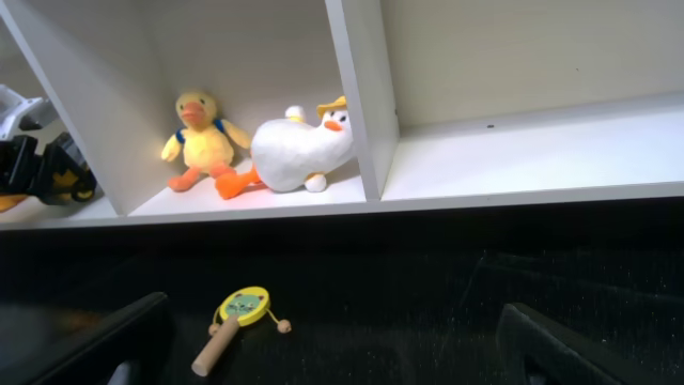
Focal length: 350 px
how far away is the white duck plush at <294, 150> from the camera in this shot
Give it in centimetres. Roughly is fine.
34 cm
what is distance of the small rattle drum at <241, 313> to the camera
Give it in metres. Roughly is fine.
0.34 m
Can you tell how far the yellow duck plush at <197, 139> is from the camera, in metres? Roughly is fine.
0.45 m
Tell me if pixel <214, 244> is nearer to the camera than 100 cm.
Yes
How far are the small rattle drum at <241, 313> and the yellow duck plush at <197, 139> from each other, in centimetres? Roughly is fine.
23 cm
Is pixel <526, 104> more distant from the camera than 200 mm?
Yes
